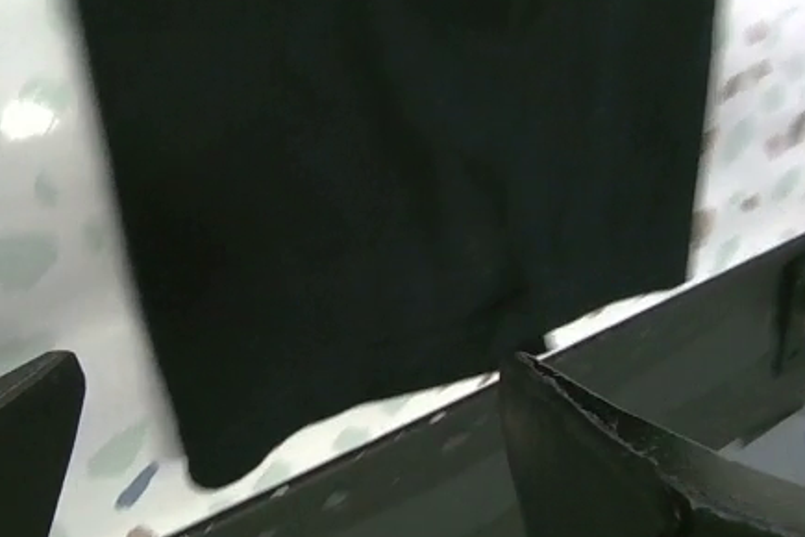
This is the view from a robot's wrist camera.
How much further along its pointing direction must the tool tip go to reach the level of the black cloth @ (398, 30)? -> 9.7 cm
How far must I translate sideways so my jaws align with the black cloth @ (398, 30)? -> 2.9 cm to the right
